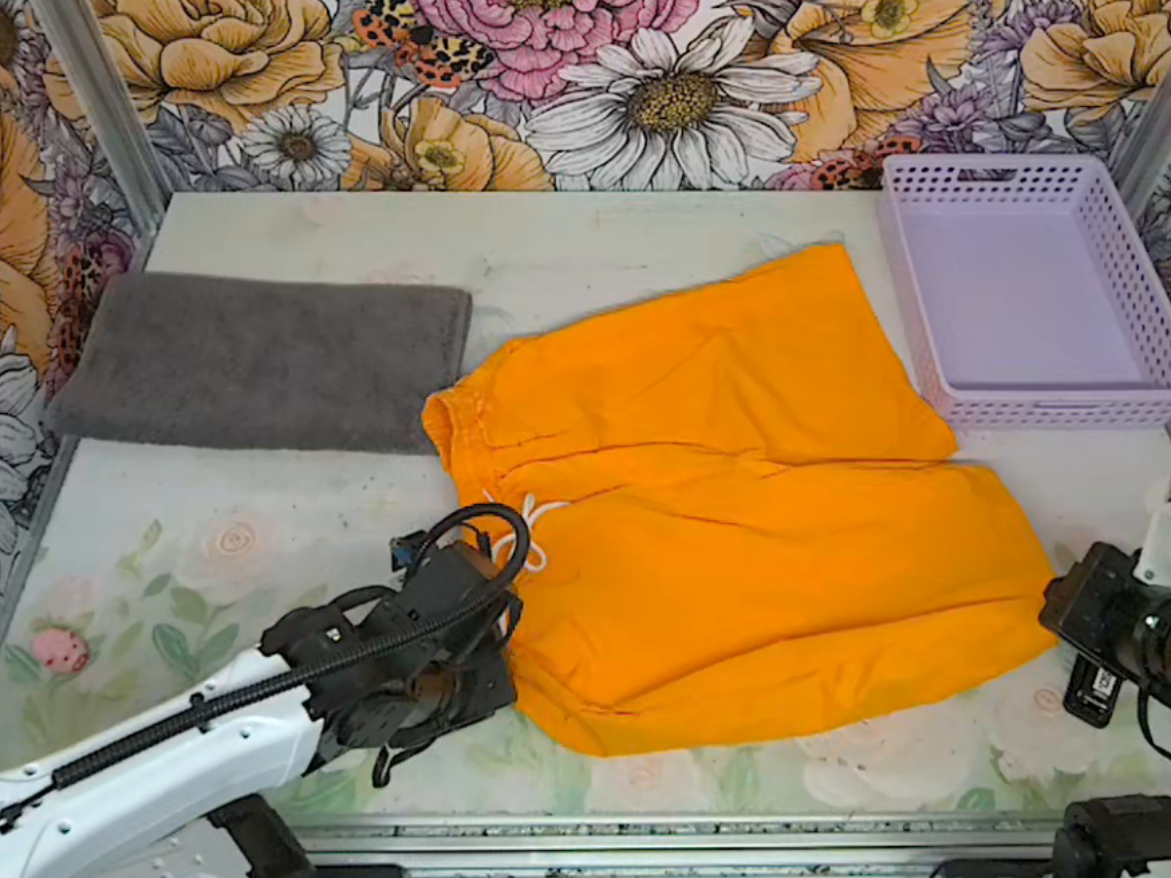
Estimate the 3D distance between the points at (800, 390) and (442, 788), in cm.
50.6
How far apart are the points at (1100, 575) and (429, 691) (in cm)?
44.6
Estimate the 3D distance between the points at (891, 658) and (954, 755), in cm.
13.3
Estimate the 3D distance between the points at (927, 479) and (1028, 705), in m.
0.201
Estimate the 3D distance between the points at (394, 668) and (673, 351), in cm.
51.0
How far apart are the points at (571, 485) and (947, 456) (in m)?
0.372
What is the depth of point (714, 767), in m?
0.826
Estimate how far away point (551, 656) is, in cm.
87.1
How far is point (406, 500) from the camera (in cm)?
97.3
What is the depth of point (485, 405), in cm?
99.4
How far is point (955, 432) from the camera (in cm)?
101.1
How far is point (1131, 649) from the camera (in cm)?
61.8
